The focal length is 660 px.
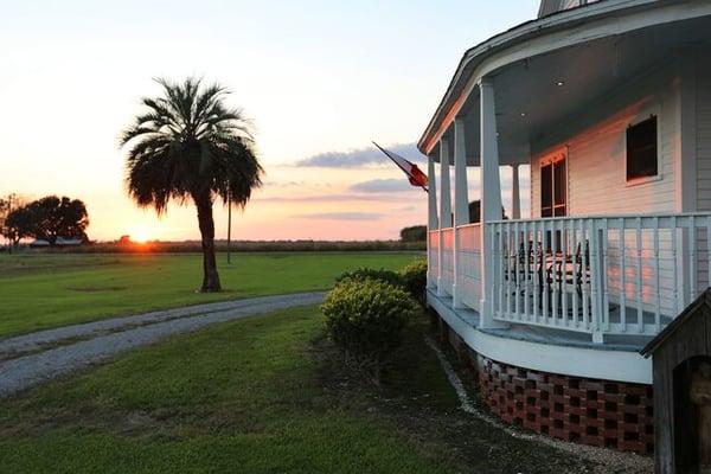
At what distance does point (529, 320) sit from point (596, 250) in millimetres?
1010

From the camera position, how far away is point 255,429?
602cm

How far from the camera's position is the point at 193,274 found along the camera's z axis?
37125 mm

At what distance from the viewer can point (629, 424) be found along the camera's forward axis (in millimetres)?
5305

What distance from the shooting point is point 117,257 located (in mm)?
62844

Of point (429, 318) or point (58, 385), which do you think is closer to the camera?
point (58, 385)

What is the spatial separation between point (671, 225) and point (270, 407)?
4073 mm

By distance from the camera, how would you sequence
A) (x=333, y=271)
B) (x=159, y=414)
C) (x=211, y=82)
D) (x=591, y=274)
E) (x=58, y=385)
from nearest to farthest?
(x=591, y=274), (x=159, y=414), (x=58, y=385), (x=211, y=82), (x=333, y=271)

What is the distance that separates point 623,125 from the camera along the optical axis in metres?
8.42

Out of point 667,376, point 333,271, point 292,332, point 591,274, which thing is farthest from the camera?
point 333,271

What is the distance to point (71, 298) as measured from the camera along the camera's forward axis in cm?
2227

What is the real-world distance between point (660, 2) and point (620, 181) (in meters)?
3.56

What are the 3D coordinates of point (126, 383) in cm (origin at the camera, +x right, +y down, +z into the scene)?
(-273, 174, 792)

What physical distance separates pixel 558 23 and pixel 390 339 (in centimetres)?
395

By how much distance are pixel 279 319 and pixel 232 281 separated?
57.2ft

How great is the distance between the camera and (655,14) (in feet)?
18.2

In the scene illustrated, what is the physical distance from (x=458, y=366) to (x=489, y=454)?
3748 mm

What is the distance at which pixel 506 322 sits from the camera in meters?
6.70

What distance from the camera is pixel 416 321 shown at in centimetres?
1390

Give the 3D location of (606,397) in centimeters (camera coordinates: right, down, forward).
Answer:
(205, 131, 542)

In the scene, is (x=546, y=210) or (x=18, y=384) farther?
(x=546, y=210)

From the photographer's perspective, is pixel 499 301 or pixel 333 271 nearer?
pixel 499 301

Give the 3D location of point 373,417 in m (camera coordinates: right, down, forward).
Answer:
(0.17, 1.72, 6.31)
